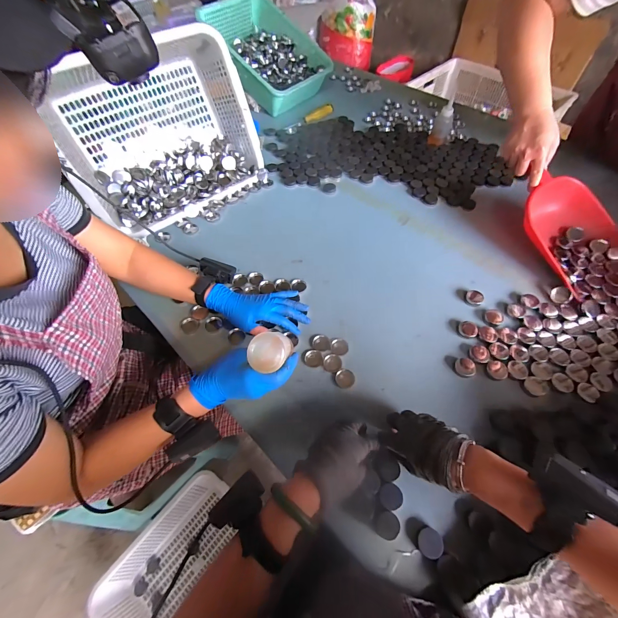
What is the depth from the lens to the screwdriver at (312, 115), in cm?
99.3
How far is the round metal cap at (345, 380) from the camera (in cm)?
52.5
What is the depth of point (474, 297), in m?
0.609
